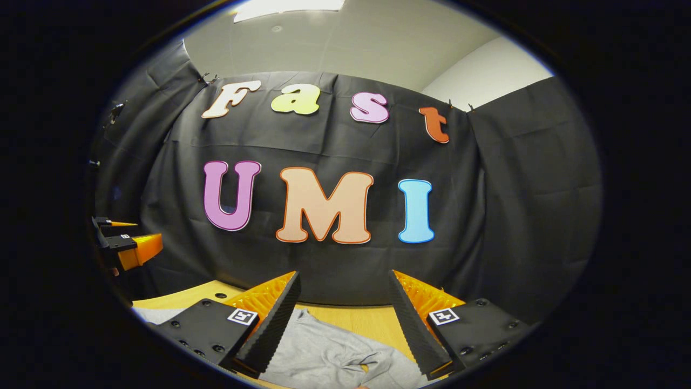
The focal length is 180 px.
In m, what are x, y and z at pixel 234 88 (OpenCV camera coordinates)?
(-0.632, -0.707, 0.624)

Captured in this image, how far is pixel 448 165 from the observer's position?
31.87 inches

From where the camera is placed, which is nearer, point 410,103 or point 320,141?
point 320,141

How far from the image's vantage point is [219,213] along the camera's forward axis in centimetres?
57.7

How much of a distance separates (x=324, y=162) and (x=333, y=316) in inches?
27.30

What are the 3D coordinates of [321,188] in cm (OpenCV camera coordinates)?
(-9.3, -4.6, 65.6)

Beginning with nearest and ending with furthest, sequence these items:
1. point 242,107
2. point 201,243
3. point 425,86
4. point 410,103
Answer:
point 201,243, point 242,107, point 410,103, point 425,86

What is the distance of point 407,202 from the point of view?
0.701 m

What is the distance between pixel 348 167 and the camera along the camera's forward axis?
0.696 metres

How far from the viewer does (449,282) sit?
637 mm

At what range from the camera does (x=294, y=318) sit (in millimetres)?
444

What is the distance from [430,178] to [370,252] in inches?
19.17

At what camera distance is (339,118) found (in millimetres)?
754

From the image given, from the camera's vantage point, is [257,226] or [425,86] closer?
[257,226]

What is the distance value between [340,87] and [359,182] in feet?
2.199

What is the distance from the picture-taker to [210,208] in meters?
0.568

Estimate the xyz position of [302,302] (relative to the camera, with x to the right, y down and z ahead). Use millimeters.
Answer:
(-186, 499, 597)

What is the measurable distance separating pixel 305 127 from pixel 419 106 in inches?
28.87

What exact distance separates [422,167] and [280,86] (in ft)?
3.013

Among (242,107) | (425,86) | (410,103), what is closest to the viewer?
(242,107)

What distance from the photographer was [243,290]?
0.580 meters

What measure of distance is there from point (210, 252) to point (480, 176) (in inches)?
59.04
